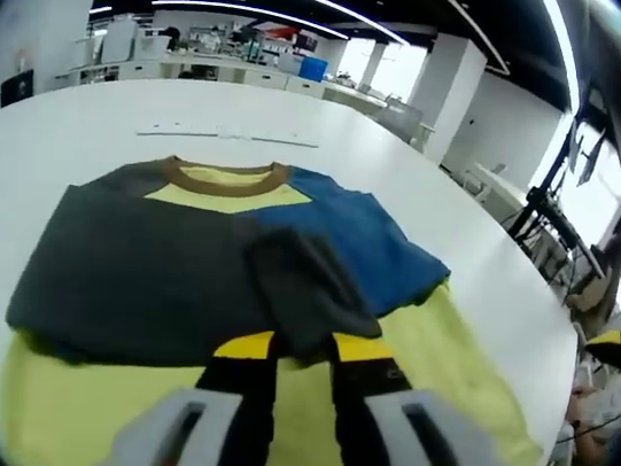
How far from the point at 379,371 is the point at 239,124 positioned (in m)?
0.413

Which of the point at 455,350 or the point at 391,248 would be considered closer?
the point at 455,350

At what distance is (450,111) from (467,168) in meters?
1.171

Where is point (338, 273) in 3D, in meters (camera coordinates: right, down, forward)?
(0.019, 0.028, 0.165)

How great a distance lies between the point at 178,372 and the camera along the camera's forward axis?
9.1 centimetres

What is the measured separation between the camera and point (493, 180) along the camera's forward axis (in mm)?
1573

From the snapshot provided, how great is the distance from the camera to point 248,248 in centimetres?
16.9

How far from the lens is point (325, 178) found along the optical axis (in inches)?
11.44

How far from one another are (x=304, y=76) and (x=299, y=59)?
29.1 centimetres

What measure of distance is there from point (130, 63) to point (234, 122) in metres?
1.989

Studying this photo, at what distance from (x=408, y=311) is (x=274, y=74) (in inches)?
90.04

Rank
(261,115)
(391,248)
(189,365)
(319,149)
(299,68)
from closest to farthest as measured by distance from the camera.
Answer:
(189,365), (391,248), (319,149), (261,115), (299,68)

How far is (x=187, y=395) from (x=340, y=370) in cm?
5.7

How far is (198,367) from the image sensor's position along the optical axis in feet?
0.316

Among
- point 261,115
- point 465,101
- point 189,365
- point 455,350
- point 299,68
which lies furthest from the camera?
point 465,101

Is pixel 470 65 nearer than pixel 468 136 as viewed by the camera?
Yes

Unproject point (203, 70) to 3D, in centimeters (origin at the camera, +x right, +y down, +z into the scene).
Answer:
(-186.2, -290.5, 330.8)

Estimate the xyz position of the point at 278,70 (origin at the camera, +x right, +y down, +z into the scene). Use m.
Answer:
(-0.321, -1.710, 2.131)

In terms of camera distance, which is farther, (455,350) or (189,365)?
(455,350)

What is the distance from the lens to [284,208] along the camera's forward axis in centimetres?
21.9

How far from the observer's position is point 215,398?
0.060 m

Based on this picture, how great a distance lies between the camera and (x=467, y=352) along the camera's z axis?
0.153m

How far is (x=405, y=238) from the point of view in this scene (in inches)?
9.56
